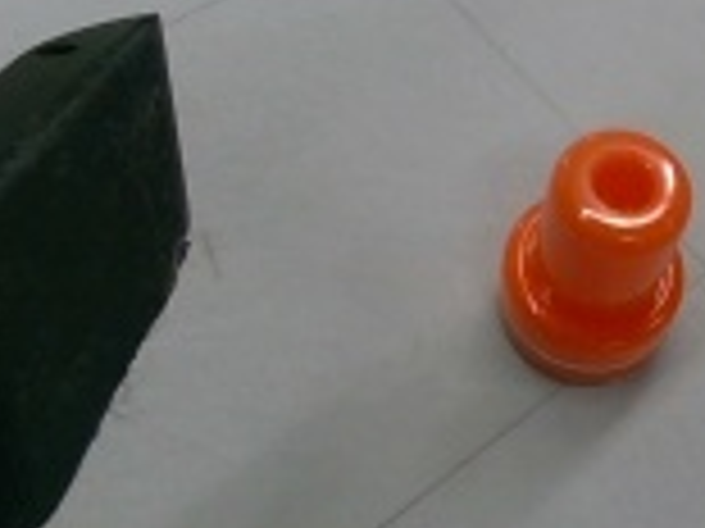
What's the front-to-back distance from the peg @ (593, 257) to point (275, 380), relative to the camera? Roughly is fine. 1 inch
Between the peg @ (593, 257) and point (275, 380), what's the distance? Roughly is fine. 2 inches
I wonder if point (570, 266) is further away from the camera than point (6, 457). Yep
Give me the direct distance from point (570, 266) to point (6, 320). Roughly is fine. 3 inches
